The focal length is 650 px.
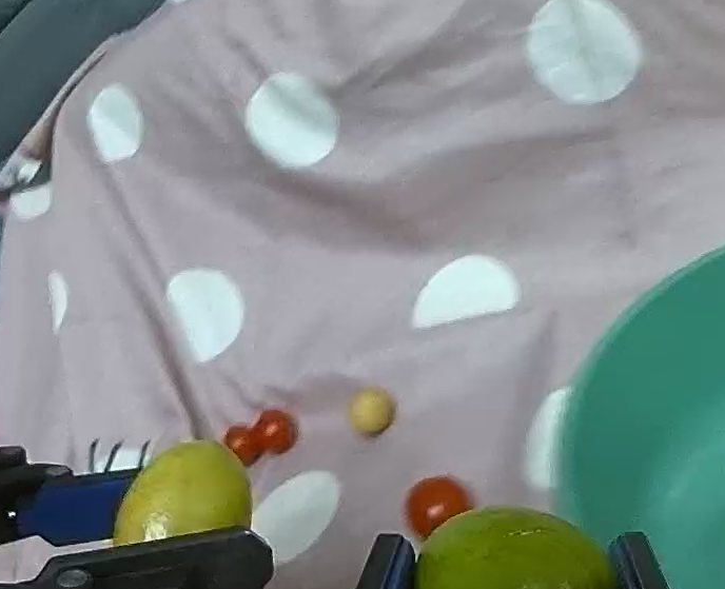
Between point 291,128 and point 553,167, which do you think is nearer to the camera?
point 553,167

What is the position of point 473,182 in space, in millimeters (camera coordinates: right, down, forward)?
(70, -73, 414)

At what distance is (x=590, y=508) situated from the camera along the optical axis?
6.74 inches

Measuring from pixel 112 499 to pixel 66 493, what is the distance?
1.3cm

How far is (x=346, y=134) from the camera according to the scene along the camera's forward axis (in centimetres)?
43.5

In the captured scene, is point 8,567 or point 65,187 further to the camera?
point 65,187

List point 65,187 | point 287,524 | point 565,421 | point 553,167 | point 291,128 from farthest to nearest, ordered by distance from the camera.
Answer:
1. point 65,187
2. point 291,128
3. point 553,167
4. point 287,524
5. point 565,421

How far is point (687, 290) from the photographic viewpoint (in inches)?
8.80

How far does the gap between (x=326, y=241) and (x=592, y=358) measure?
0.962 feet

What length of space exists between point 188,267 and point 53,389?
0.189 meters

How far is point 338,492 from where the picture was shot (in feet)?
1.174

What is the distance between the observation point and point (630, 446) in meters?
0.211

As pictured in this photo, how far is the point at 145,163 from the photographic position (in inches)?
20.45

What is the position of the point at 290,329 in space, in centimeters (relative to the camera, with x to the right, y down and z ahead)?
(-5.1, 2.4, 45.8)

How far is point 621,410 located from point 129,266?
43.0 centimetres

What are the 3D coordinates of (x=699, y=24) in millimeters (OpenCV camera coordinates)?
(194, -174, 335)

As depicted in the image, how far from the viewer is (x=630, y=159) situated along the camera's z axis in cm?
37.6

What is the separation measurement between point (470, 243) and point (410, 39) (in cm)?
14.3

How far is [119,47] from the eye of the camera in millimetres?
552

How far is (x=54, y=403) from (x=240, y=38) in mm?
343

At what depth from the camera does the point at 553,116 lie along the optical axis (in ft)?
1.254

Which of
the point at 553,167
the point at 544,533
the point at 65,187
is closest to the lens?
the point at 544,533

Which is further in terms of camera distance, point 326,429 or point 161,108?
point 161,108
